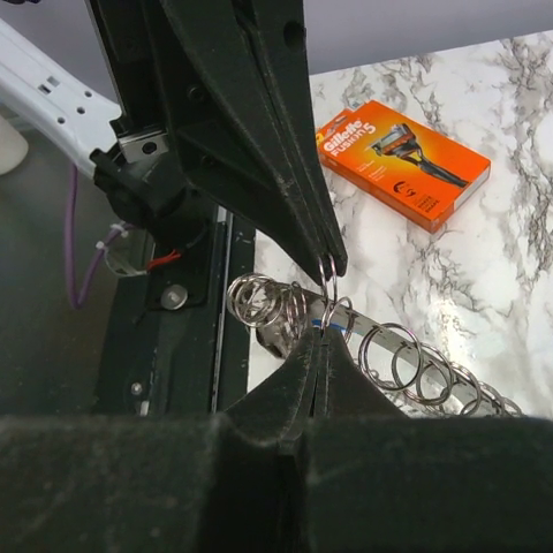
The left/right gap between the gripper fingers and the orange razor box at [422, 173] measures ninety-six millimetres right.
Moving straight along its axis, the tool tip reaches the level of the orange razor box at [422, 173] after three hundred twenty-two millimetres.
